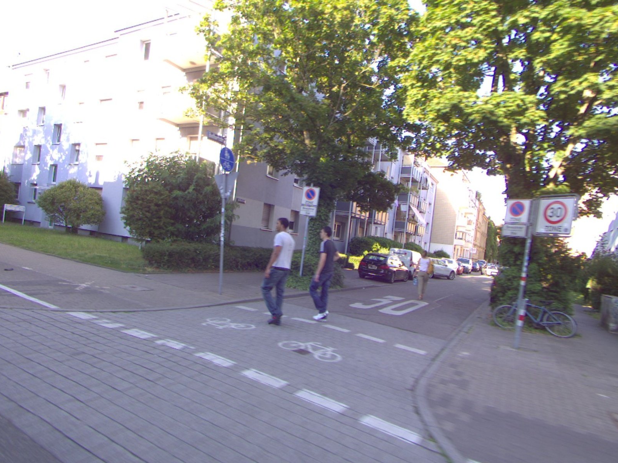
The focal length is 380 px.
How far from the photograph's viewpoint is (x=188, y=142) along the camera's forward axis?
19416 millimetres

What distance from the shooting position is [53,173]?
26886mm

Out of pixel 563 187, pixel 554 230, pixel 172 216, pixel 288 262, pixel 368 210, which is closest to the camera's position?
pixel 288 262

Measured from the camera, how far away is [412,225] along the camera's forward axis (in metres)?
41.2

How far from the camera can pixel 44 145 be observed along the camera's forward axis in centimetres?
2711

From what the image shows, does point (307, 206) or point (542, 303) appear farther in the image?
point (307, 206)

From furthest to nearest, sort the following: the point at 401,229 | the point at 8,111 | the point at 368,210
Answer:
the point at 401,229, the point at 8,111, the point at 368,210

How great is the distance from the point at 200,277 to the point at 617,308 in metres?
11.8

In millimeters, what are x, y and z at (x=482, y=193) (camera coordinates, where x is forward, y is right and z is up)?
(80338, 35778, 7622)

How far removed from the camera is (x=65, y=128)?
25.8 m

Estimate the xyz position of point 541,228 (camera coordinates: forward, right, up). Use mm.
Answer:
(9276, 5528, 56)

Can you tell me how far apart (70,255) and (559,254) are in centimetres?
1480

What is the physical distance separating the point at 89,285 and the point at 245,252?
7599 millimetres

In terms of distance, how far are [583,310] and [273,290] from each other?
16.3m

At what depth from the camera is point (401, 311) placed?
34.3 ft

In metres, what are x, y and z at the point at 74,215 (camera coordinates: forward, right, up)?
(20.24, -12.71, 0.83)

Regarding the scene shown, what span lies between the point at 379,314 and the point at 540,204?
4622 millimetres

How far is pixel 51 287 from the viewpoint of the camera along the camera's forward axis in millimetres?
7360

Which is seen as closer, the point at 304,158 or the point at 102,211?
the point at 304,158

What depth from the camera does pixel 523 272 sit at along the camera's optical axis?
1055cm

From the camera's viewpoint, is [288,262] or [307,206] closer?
[288,262]

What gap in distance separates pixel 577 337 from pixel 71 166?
28.3 m

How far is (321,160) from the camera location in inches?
558
